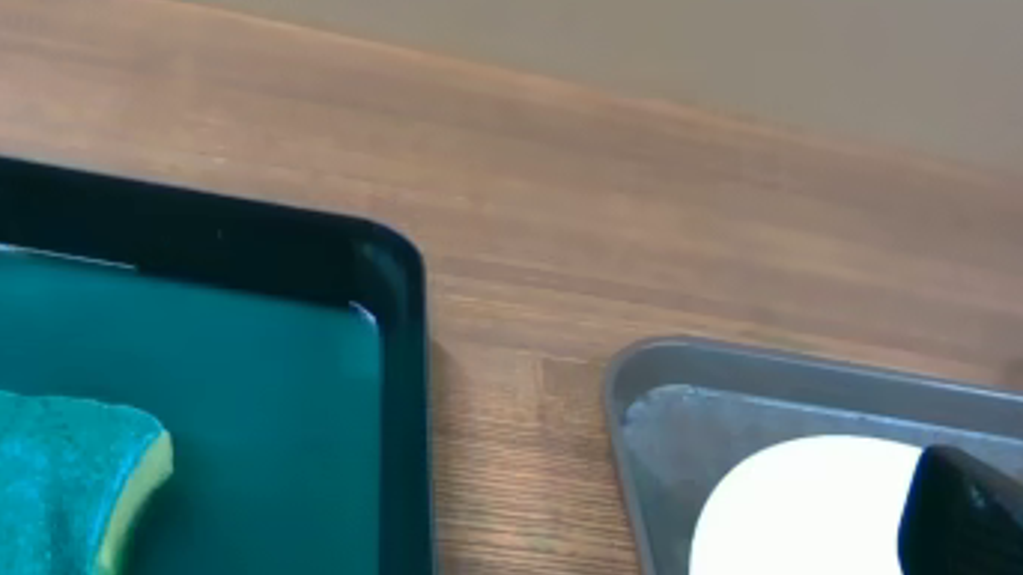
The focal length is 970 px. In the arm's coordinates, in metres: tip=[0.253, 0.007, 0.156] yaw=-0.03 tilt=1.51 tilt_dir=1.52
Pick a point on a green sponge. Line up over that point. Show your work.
Green sponge: at (46, 466)
Going straight down, the gripper lands: below the image
Offset right in the image ~ -0.067 m
Offset up in the image ~ 0.111 m
Image right, in the arm's axes = (cos(yaw), sin(yaw)) = (cos(-0.03), sin(-0.03)) = (1.000, -0.030)
Image up, in the arm's axes = (-sin(yaw), cos(yaw)) = (0.030, 1.000)
Move = offset right * image right + offset up * image up = -0.067 * (1.000, -0.030) + 0.111 * (0.030, 1.000) = (-0.064, 0.113) m
New position = tip + move = (0.253, 0.007) + (-0.064, 0.113) = (0.189, 0.120) m
Distance to move = sqrt((-0.064)**2 + 0.113**2) = 0.130 m
Lined up before the move (within 0.02 m)? 0.130 >= 0.02, so no
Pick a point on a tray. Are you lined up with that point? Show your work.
Tray: at (34, 278)
Going straight down, the gripper lands: below the image
Offset right in the image ~ -0.107 m
Offset up in the image ~ 0.217 m
Image right, in the arm's axes = (cos(yaw), sin(yaw)) = (cos(-0.03), sin(-0.03)) = (1.000, -0.030)
Image up, in the arm's axes = (-sin(yaw), cos(yaw)) = (0.030, 1.000)
Move = offset right * image right + offset up * image up = -0.107 * (1.000, -0.030) + 0.217 * (0.030, 1.000) = (-0.100, 0.220) m
New position = tip + move = (0.253, 0.007) + (-0.100, 0.220) = (0.153, 0.227) m
Distance to move = sqrt((-0.100)**2 + 0.220**2) = 0.242 m
Lined up (within 0.02 m)? 0.242 >= 0.02, so no
